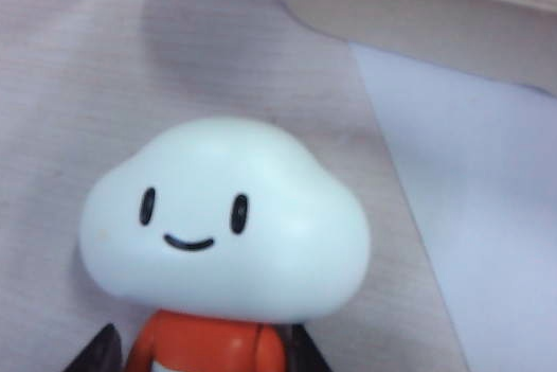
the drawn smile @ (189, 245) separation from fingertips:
2.2 cm
